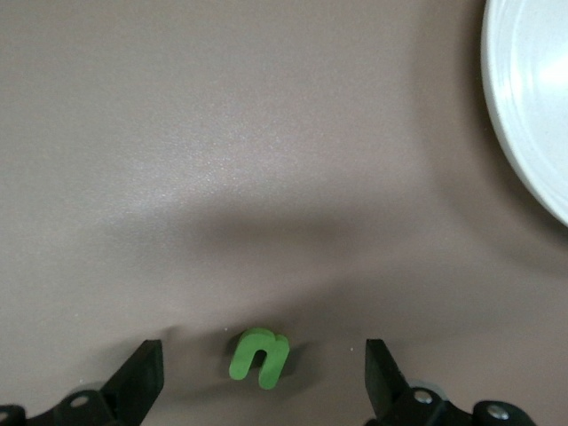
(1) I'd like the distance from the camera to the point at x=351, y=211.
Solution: about 0.164 metres
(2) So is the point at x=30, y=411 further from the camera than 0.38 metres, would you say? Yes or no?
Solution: no
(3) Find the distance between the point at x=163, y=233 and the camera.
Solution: about 0.157 metres
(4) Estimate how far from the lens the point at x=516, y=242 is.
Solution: about 0.173 metres
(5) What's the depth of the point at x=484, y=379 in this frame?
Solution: about 0.175 metres
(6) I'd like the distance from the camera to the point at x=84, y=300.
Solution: about 0.155 metres
